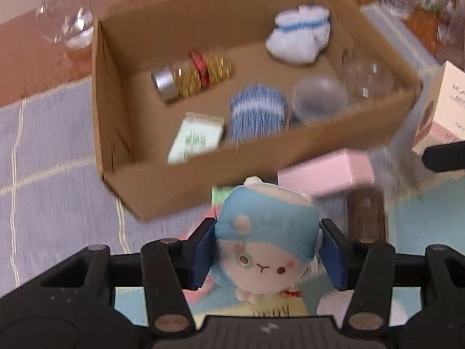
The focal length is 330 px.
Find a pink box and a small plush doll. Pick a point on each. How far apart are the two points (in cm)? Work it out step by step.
Pink box: at (340, 170), depth: about 26.1 cm
Small plush doll: at (266, 230), depth: about 12.2 cm
Gap in the image plane: about 5.9 cm
Depth gap = 26.1 - 12.2 = 13.9 cm
Total distance = sqrt(gap in the image plane^2 + depth gap^2) = sqrt(5.9^2 + 13.9^2) = 15.1 cm
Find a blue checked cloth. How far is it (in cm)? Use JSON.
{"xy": [32, 196], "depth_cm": 30.6}
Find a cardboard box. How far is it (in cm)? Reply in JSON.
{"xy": [136, 128], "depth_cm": 35.9}
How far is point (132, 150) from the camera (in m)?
0.340
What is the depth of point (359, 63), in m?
0.309
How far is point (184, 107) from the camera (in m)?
0.378
